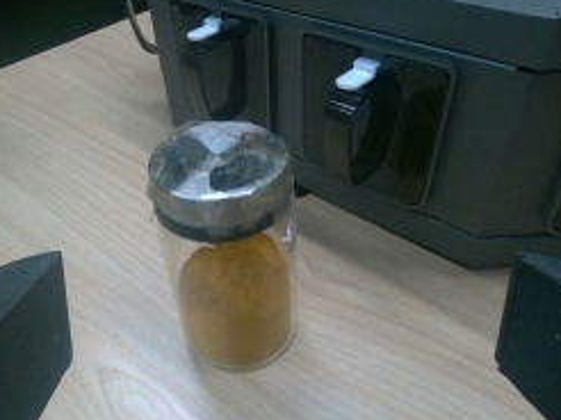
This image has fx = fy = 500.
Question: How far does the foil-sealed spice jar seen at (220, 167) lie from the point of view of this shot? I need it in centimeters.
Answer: Maybe 19.1 cm.

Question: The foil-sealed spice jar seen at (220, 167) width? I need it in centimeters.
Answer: Somewhere near 5.5 cm.

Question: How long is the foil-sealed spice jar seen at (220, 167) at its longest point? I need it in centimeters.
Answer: About 11.7 cm, I think.

